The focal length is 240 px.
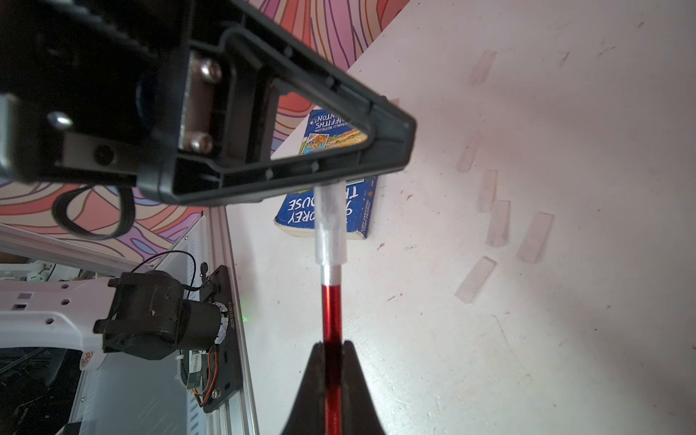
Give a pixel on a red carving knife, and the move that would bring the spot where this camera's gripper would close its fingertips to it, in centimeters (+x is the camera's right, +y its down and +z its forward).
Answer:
[331, 301], offset (-0.2, -2.3, -0.9)

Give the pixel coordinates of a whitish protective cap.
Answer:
(331, 225)

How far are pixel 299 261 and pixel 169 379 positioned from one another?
0.309m

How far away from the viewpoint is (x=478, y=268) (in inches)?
8.74

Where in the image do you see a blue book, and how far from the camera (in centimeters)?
[297, 210], 34.5 centimeters

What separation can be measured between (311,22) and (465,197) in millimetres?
435

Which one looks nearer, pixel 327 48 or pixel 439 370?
pixel 439 370

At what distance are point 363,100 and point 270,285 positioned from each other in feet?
1.089

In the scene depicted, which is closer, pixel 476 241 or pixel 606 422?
pixel 606 422

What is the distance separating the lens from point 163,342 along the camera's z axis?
0.302m

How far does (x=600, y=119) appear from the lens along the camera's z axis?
8.47 inches

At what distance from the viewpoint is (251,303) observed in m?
0.375

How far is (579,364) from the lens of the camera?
16.7 centimetres

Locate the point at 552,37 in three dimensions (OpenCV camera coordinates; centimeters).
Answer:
(24.1, -18.6, 27.0)

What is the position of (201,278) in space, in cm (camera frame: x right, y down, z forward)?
(-25.4, 10.7, 45.9)

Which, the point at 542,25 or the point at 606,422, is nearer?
the point at 606,422

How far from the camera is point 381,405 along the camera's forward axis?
0.734ft

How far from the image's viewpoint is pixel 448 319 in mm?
220

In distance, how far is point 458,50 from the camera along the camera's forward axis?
34.1 cm

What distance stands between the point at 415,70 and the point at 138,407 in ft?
2.311
